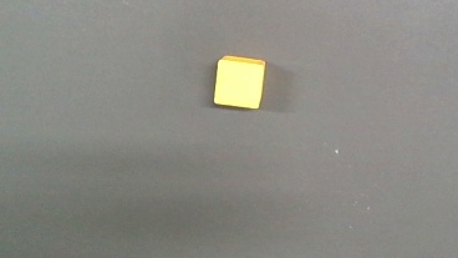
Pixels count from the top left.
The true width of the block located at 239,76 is 2.0 in.
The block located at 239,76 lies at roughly 21.2 in from the camera.
